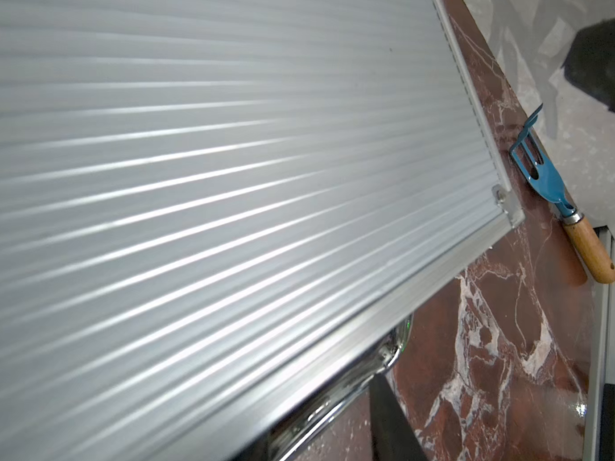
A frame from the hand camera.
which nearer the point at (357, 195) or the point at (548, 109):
The point at (357, 195).
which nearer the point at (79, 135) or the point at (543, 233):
The point at (79, 135).
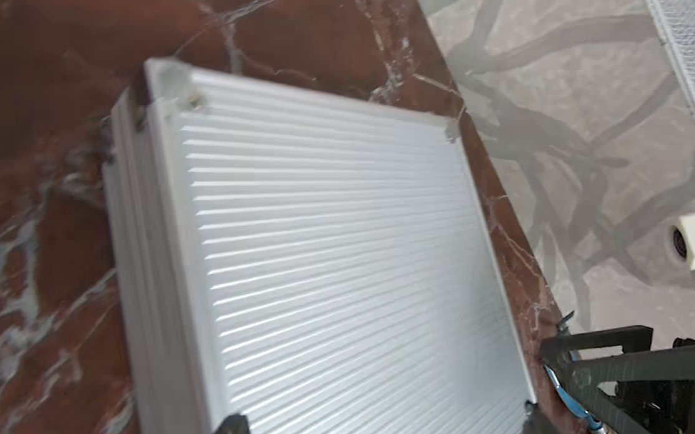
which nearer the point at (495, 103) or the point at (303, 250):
The point at (303, 250).
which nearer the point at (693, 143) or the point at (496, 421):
The point at (496, 421).
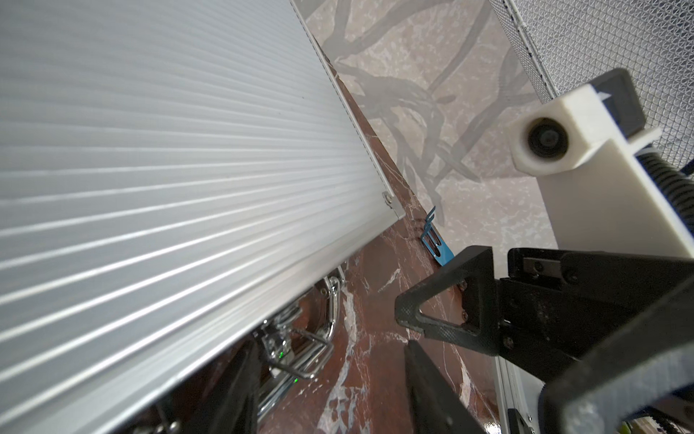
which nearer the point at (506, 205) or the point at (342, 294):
The point at (342, 294).
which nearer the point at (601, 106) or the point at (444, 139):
The point at (601, 106).
